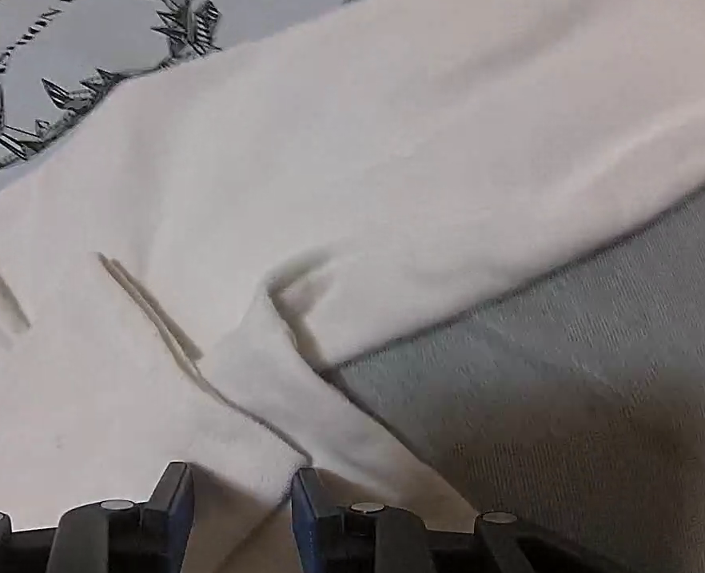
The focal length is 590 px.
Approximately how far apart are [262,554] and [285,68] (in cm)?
18.4

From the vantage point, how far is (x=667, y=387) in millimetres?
162

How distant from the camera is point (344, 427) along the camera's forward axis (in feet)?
0.494

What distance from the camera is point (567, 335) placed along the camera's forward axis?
0.572 feet

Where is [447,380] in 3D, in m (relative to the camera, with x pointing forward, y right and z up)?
(0.176, 0.029, -0.028)

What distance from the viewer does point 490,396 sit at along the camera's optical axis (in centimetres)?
17.2

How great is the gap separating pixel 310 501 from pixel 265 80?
0.594ft

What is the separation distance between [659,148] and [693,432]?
9.5cm

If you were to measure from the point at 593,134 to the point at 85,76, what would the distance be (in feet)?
0.764

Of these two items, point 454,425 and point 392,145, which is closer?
point 454,425

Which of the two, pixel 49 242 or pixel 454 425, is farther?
pixel 49 242

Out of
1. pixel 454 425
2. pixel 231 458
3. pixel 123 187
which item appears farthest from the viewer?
pixel 123 187

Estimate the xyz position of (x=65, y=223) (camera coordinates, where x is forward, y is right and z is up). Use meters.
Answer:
(0.229, -0.118, 0.028)

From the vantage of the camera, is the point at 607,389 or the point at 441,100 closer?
the point at 607,389

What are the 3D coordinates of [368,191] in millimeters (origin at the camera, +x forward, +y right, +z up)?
(204, 6, 33)

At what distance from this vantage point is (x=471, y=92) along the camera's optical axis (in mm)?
212

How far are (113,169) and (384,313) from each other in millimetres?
134

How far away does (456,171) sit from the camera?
199 millimetres

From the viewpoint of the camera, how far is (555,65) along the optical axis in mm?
209

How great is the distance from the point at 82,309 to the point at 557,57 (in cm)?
20.2

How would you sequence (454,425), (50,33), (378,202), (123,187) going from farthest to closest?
1. (50,33)
2. (123,187)
3. (378,202)
4. (454,425)

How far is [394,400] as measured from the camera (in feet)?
0.579

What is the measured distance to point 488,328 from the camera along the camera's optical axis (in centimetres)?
18.0
